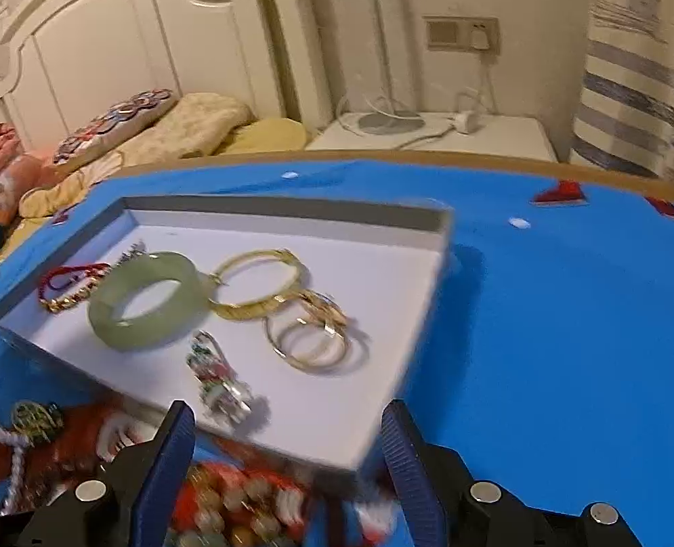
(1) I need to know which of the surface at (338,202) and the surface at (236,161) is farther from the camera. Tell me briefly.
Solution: It would be the surface at (236,161).
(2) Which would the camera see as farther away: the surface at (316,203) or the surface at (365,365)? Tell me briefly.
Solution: Farther: the surface at (316,203)
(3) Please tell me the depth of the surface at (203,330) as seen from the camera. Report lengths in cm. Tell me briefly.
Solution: Estimated at 22.8 cm.
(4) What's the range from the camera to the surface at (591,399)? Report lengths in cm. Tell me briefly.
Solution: It's roughly 16.2 cm from the lens.
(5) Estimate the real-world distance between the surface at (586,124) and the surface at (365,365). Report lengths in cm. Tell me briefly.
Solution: Approximately 66.8 cm.
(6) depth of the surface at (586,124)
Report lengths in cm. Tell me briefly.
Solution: Estimated at 60.5 cm.
